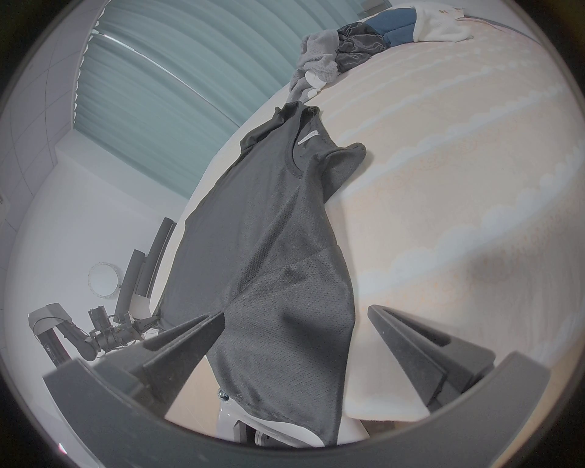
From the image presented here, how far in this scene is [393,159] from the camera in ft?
0.345

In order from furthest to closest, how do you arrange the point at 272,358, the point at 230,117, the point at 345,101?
1. the point at 230,117
2. the point at 345,101
3. the point at 272,358

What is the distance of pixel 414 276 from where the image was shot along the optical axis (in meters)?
0.069

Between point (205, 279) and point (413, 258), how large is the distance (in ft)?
0.910

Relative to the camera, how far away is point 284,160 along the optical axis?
0.688 ft

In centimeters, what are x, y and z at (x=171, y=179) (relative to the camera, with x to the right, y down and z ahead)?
(-178.3, -79.7, 190.8)

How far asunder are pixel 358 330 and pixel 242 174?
32.4 cm

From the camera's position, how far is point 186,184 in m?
2.019

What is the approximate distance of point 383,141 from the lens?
0.118m

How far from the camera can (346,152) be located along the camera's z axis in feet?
0.406

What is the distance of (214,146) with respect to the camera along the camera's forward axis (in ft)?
4.877

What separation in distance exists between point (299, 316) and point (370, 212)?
0.283ft

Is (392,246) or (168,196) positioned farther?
(168,196)

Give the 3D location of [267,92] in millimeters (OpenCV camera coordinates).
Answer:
(-204, -1172, 1031)

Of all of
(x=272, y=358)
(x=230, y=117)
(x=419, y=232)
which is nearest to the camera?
(x=419, y=232)

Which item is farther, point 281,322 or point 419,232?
point 281,322

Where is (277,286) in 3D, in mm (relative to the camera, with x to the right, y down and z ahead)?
(-12, 41, 120)

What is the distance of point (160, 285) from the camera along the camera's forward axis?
0.590 m

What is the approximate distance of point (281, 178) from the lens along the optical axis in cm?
19.4

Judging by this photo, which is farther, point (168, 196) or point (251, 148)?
point (168, 196)

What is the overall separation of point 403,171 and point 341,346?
124 millimetres

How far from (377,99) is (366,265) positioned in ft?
0.695

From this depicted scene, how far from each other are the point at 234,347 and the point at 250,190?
215 mm
